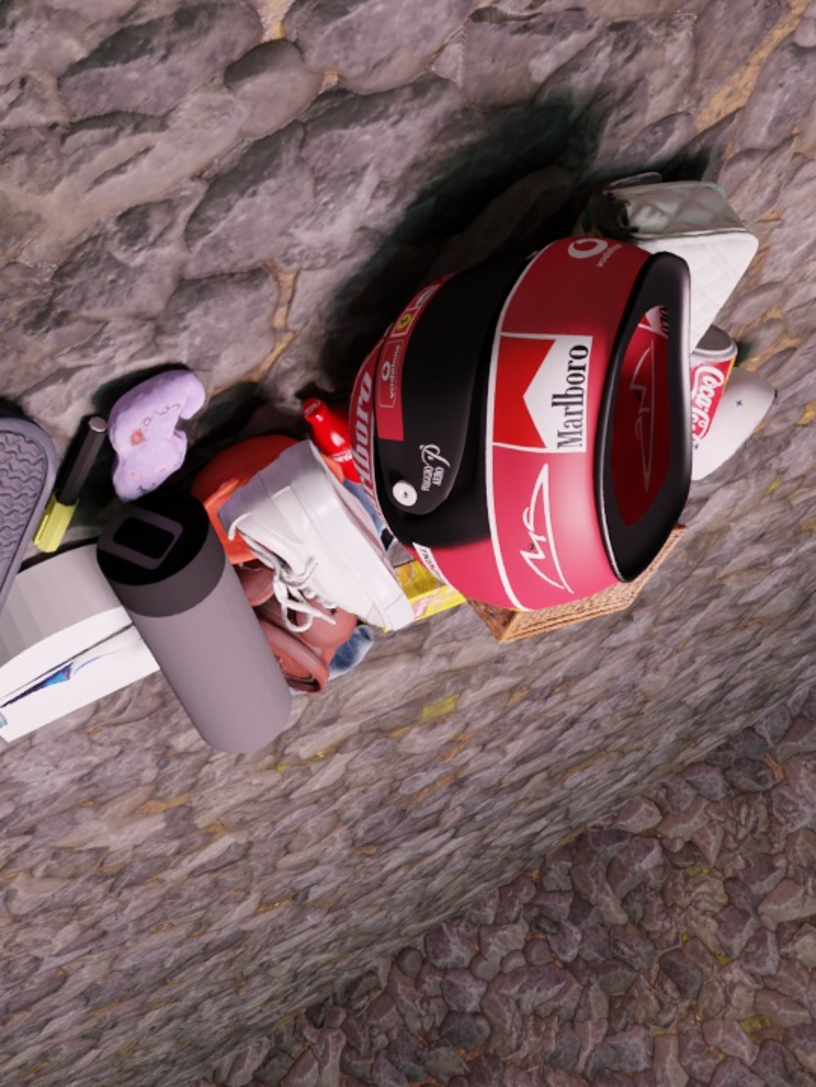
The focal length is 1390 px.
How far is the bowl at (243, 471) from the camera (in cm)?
104.3
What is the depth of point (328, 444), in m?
1.032
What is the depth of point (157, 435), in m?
0.911
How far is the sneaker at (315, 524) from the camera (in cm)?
104.0
